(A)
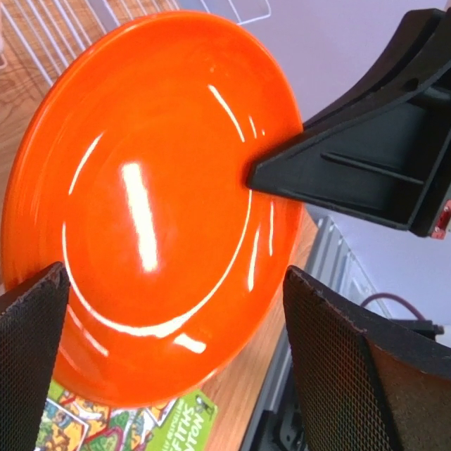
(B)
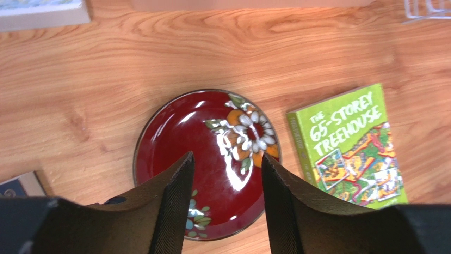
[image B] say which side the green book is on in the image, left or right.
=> Right
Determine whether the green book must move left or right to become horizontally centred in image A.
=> Right
